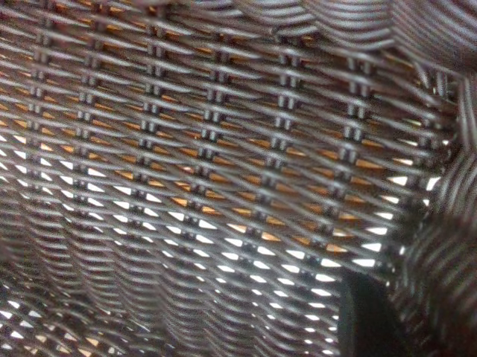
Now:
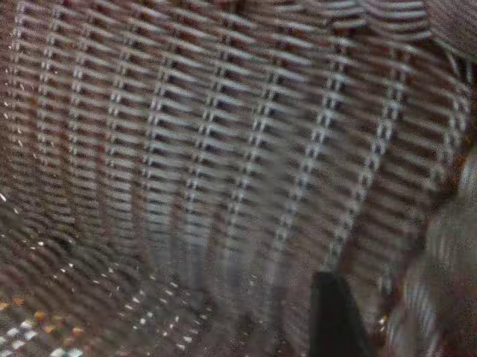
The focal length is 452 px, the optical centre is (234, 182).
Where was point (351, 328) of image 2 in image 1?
on the gripper
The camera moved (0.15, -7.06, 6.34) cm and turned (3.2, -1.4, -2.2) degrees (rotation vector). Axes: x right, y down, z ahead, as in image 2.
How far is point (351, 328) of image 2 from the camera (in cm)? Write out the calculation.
Match in image 1: it moves with the camera, so can't triangulate
Estimated depth ≈ 9.4 cm
